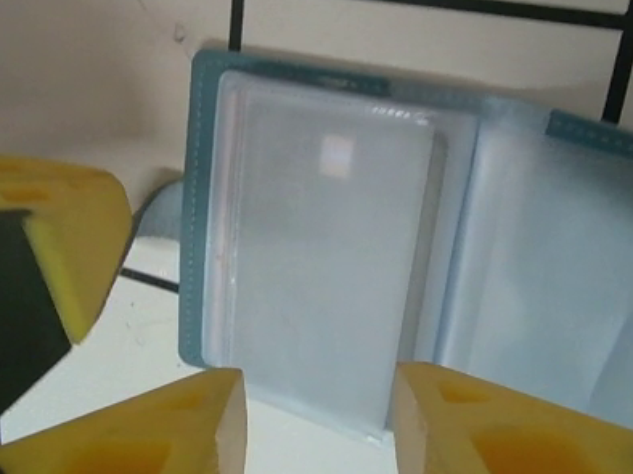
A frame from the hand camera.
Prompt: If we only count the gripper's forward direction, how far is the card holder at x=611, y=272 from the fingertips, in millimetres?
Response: Approximately 60 millimetres

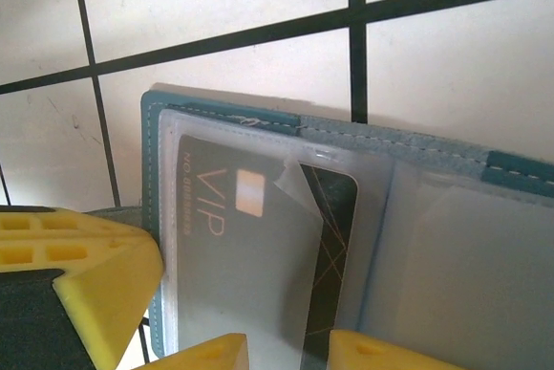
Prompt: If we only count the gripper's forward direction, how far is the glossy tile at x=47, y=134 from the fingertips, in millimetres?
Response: Approximately 92 millimetres

